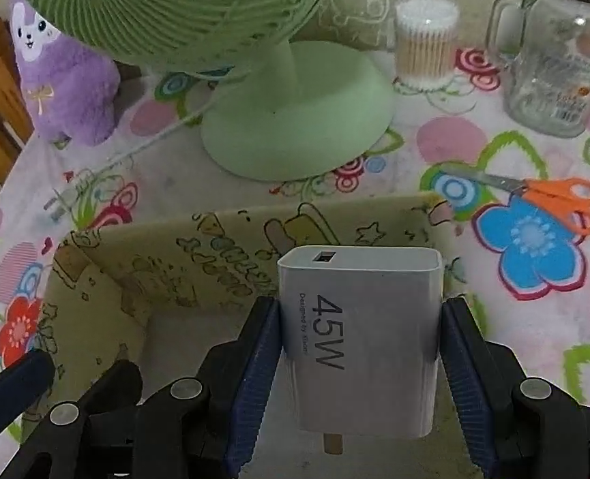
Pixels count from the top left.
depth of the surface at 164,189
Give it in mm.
Roughly 346mm.

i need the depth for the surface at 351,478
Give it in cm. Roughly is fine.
Roughly 20cm.

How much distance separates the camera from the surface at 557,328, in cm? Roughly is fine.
Roughly 22cm.

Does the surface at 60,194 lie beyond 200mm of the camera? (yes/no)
Yes.

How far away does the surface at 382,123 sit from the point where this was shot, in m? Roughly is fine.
Roughly 0.33m.

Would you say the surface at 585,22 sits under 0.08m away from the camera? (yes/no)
No.

